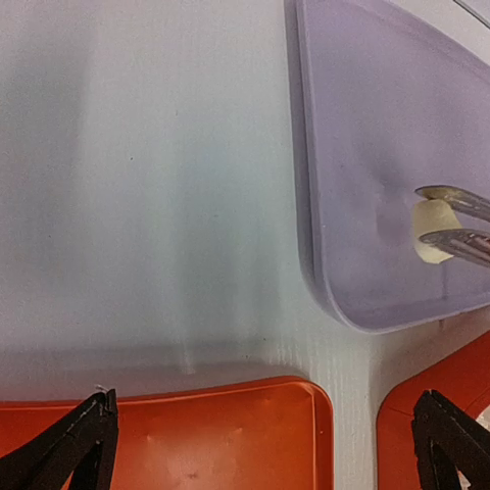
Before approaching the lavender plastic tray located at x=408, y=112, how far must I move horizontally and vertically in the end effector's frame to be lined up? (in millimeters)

right by 95 mm and up by 75 mm

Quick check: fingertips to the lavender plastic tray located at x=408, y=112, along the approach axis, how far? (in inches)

6.4 in

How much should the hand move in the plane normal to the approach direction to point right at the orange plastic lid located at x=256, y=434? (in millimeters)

left by 4 mm and down by 55 mm

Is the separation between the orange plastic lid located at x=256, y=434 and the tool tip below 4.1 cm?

no

